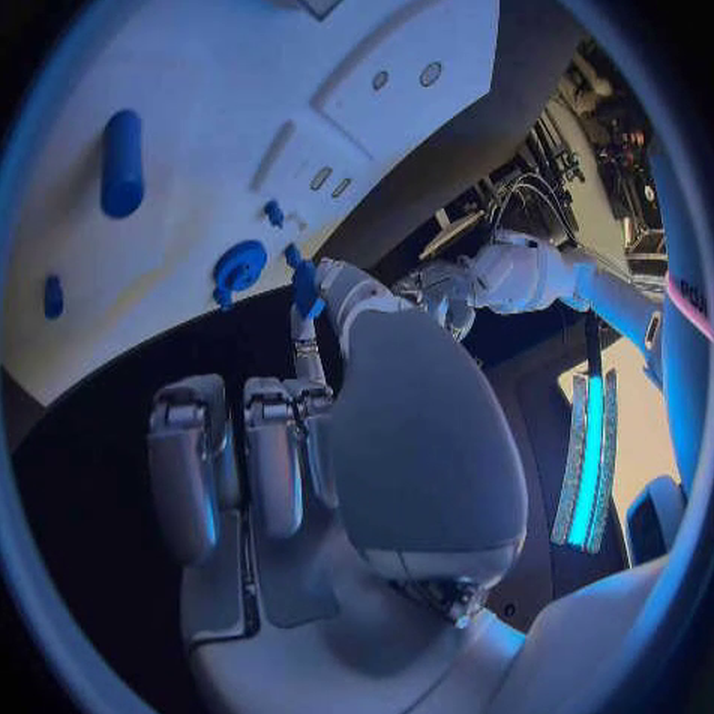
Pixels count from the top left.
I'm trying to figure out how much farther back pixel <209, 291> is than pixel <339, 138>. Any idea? approximately 0.062 metres
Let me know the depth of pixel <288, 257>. approximately 0.239 metres
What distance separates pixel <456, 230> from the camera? approximately 1.275 metres
